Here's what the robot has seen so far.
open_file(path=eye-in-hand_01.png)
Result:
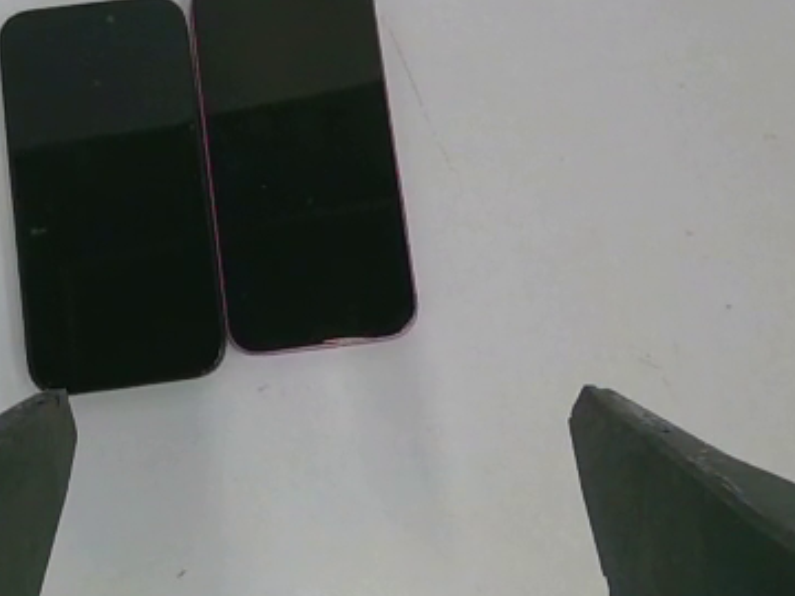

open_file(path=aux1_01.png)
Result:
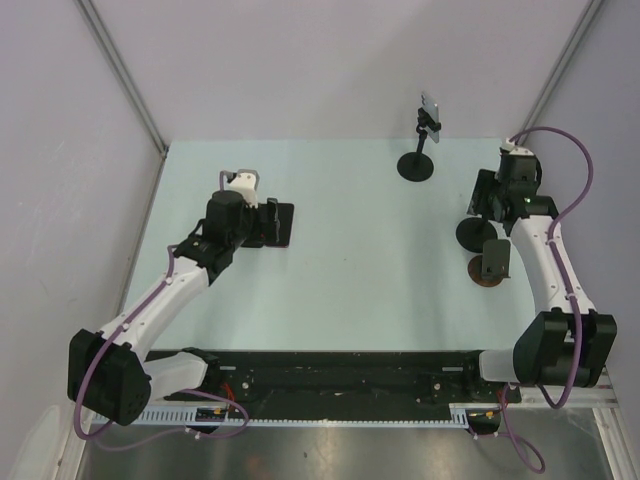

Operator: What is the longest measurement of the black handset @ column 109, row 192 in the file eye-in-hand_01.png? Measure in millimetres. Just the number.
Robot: 152
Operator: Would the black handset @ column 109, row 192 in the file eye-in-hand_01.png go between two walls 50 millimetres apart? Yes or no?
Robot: no
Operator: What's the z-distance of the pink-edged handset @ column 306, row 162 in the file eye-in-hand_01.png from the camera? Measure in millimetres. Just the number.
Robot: 336
